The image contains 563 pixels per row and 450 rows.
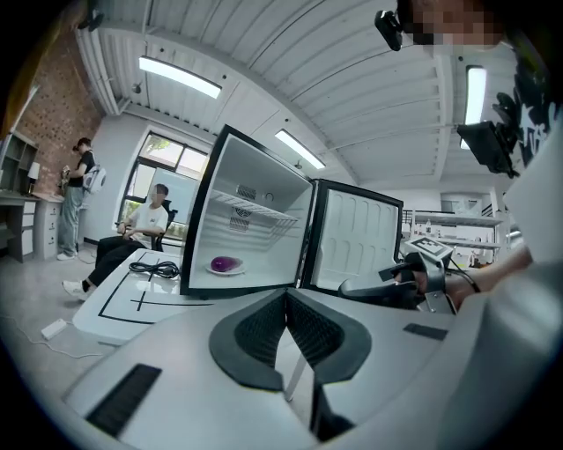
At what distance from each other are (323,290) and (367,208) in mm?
387

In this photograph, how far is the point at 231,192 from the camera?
55.0 cm

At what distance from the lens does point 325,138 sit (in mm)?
2149

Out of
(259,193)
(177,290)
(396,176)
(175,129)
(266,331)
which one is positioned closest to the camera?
(266,331)

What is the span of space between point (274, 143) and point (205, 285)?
3.079 metres

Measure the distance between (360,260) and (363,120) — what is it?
7.383ft

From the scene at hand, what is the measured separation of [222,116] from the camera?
79.47 inches

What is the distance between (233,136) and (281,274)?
55.2 cm

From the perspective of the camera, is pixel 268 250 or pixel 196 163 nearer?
pixel 268 250

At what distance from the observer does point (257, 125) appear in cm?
219.1

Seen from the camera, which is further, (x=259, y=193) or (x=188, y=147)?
(x=188, y=147)

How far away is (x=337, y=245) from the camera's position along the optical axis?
19.99 inches

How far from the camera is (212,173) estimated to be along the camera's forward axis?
0.306 m

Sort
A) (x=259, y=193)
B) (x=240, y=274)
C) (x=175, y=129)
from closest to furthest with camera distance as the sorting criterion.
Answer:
(x=240, y=274) → (x=259, y=193) → (x=175, y=129)

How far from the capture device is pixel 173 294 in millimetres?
290

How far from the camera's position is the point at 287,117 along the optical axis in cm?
188.6

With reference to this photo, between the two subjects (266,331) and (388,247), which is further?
(388,247)

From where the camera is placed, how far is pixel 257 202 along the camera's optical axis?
25.25 inches

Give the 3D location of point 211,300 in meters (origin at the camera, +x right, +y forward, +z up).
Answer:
(-0.205, 0.332, -0.221)

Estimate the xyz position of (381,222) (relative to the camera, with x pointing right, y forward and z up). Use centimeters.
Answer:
(43.4, 50.2, 1.2)

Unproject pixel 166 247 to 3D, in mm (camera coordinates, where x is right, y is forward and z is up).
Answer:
(-2286, 2168, -457)

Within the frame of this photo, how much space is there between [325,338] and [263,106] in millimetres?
2602

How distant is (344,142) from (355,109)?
2.455 ft
